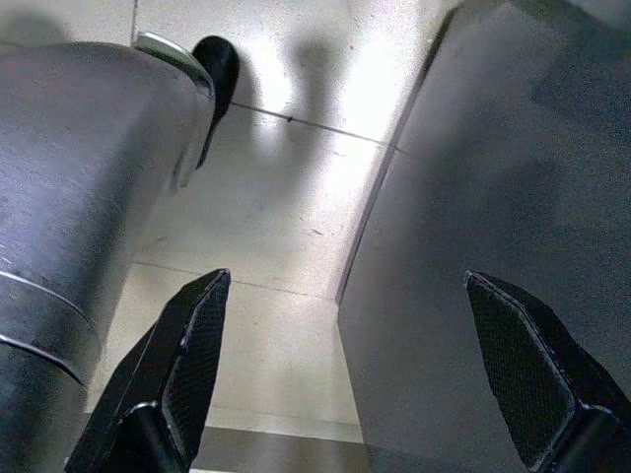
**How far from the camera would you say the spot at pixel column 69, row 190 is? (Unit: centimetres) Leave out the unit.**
11.3

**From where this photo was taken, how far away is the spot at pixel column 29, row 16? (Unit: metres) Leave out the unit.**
0.510

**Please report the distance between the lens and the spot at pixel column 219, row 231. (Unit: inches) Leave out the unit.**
25.6

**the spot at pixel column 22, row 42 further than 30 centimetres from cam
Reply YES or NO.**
YES

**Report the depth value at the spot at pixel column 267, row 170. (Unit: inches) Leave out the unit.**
24.5

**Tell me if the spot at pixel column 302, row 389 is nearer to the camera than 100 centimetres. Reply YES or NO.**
YES

